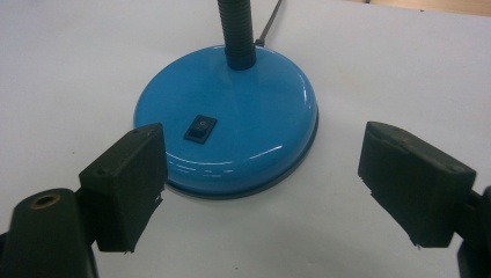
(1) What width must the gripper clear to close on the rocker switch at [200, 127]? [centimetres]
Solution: 1.4 cm.
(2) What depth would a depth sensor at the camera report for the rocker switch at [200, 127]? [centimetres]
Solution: 16.8 cm.
